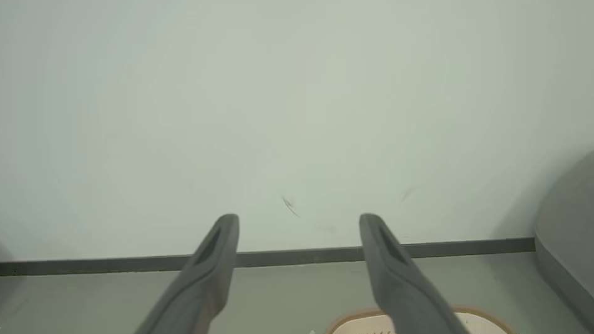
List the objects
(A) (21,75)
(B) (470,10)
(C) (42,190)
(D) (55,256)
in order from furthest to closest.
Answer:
(D) (55,256), (C) (42,190), (A) (21,75), (B) (470,10)

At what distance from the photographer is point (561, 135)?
1.908ft

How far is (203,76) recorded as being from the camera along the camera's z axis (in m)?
0.535

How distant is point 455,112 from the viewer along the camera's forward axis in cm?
56.3

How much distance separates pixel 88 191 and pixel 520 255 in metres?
1.026

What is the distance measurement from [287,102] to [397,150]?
239mm

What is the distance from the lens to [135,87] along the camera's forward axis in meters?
0.544

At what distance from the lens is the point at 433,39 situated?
1.644 ft

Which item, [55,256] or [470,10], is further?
[55,256]

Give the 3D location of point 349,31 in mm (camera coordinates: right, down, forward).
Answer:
(85, -220, 499)

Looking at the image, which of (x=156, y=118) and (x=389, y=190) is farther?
(x=389, y=190)

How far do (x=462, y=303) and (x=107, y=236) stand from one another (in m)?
0.810

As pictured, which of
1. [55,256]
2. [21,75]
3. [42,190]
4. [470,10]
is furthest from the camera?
[55,256]

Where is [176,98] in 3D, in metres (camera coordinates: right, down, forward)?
(-0.215, -0.122, 0.554)

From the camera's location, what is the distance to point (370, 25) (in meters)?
0.493

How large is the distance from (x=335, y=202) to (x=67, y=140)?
1.816 ft

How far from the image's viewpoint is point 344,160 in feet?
2.022

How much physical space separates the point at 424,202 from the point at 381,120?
232mm

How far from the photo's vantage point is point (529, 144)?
0.594 metres

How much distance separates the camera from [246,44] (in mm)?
510

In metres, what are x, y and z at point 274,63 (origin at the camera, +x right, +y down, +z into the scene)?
(-0.037, -0.174, 0.524)

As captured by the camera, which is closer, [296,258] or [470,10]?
[470,10]
